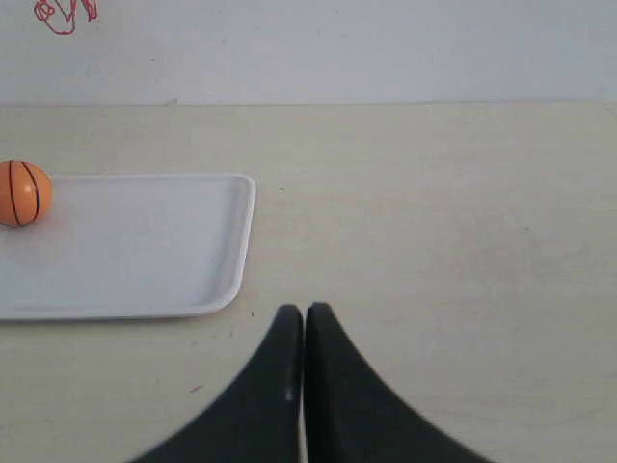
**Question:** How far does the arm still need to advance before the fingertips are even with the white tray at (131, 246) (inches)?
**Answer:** The white tray at (131, 246) is 11.2in ahead.

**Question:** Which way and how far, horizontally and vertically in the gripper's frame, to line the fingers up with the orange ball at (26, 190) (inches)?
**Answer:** The gripper should go 9.7in left and 2.4in down.

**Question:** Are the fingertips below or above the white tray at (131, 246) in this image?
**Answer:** In the image, the fingertips are below the white tray at (131, 246).

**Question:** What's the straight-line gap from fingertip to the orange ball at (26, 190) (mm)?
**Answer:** I'd put it at 402mm.

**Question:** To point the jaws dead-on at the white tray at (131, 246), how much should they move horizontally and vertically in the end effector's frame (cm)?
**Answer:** Shift 15.1cm left and 10.4cm down.

